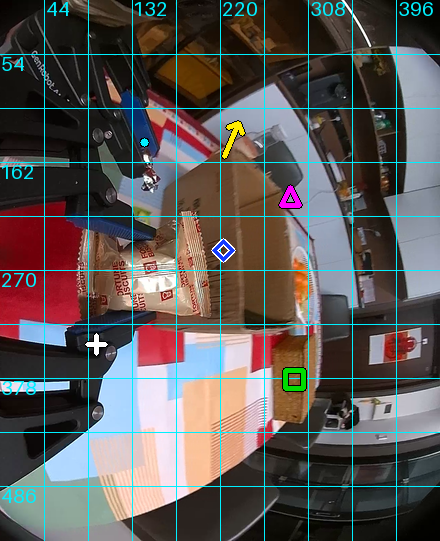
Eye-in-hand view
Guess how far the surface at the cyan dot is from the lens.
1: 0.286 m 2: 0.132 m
2
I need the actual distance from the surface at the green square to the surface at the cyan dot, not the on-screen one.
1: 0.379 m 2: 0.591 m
2
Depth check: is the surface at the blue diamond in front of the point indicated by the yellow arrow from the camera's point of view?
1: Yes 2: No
1
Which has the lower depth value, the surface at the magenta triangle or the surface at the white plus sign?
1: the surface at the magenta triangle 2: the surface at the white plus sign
2
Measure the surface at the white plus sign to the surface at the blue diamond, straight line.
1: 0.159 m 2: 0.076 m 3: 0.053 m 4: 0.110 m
1
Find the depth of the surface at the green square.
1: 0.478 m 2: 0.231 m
1
